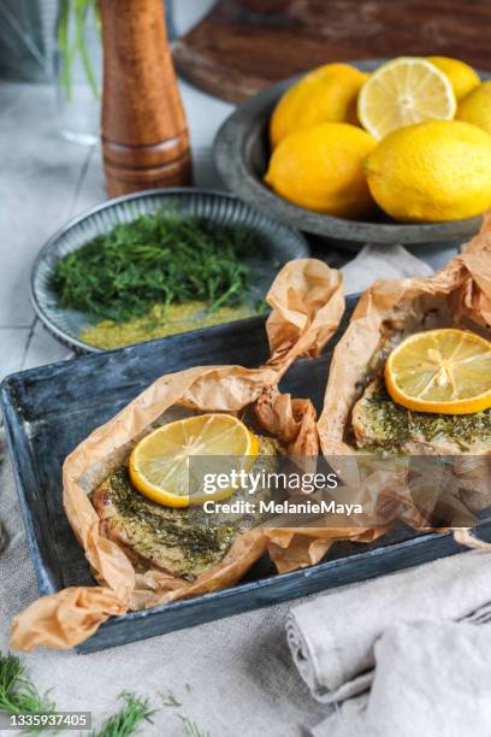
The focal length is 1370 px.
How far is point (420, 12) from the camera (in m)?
1.097
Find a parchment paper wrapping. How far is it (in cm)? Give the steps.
Location: (163, 404)
Endpoints: (29, 649), (339, 273)
Span in the image = √((339 - 29)² + (649 - 273)²) = 487 px
Actual span ≈ 23.3 cm
Distance = focal length · actual span / span in the image = 1370 · 23.3 / 487 = 65.5 cm
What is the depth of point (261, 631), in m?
0.618
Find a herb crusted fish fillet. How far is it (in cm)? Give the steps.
Location: (171, 524)
Endpoints: (104, 531), (260, 519)
Span in the image = √((260 - 104)² + (531 - 519)²) = 156 px
Actual span ≈ 7.2 cm
Distance = focal length · actual span / span in the image = 1370 · 7.2 / 156 = 63.2 cm
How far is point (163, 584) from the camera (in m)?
0.615
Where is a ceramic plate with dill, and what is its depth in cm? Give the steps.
Location: (159, 269)
Endpoints: (34, 295), (301, 237)
Span in the image = √((301 - 34)² + (295 - 237)²) = 273 px
Actual span ≈ 16.5 cm
Distance = focal length · actual span / span in the image = 1370 · 16.5 / 273 = 82.8 cm
